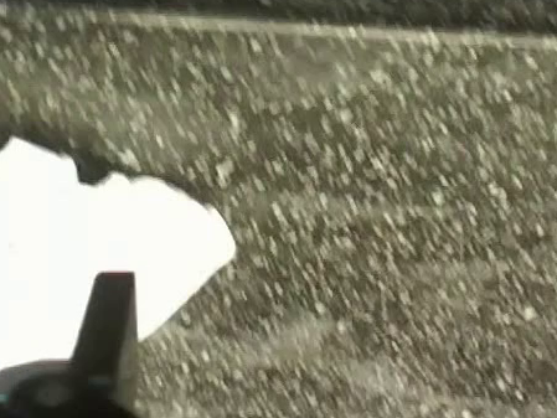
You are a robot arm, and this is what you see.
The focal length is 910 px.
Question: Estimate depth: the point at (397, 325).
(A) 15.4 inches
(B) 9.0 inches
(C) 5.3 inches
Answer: (A)

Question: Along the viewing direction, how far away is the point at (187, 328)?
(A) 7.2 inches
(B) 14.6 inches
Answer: (B)

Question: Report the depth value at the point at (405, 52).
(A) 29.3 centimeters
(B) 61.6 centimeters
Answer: (A)

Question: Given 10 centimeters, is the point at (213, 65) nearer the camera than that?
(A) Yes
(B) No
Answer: (B)

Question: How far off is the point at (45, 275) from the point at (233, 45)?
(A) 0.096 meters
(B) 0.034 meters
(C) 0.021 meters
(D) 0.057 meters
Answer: (A)

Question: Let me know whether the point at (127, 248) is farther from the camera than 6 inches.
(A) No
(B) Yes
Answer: (B)

